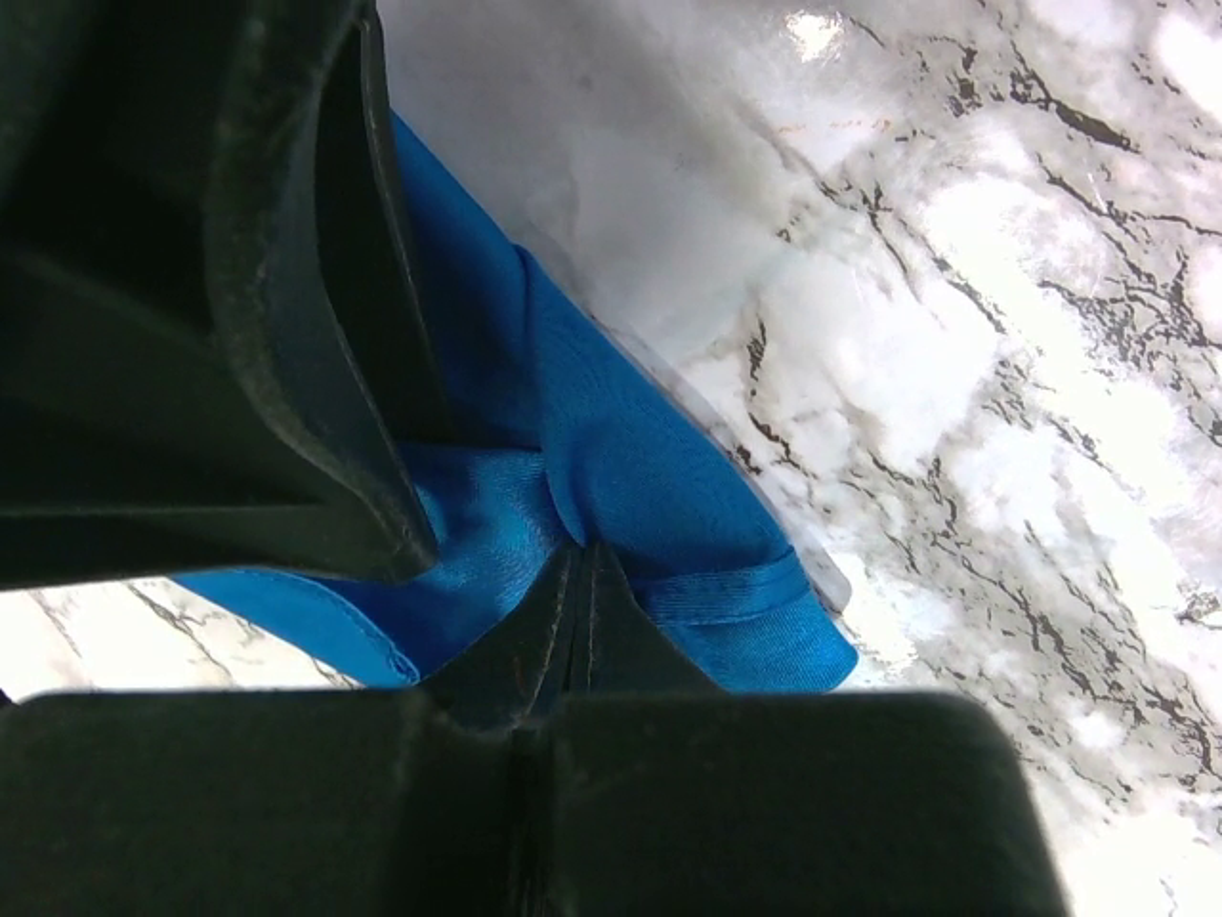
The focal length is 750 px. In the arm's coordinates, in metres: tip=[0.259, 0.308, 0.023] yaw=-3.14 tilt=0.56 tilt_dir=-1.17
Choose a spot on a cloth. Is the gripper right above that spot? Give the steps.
Cloth: at (579, 453)
Spot straight below the gripper: (596, 542)
Error right in the image: about 0.000 m
Error up in the image: about 0.024 m
Image right, in the arm's axes = (cos(yaw), sin(yaw)) = (cos(-3.14), sin(-3.14)) = (-1.000, -0.002)
Image up, in the arm's axes = (-sin(yaw), cos(yaw)) = (0.002, -1.000)
Move = error right * image right + error up * image up = 0.000 * (-1.000, -0.002) + 0.024 * (0.002, -1.000) = (0.000, -0.024) m
Goal = tip + move = (0.259, 0.308) + (0.000, -0.024) = (0.259, 0.284) m
Length of the move = sqrt(0.000^2 + (-0.024)^2) = 0.024 m
Lined up (within 0.02 m)? 0.024 >= 0.02, so no
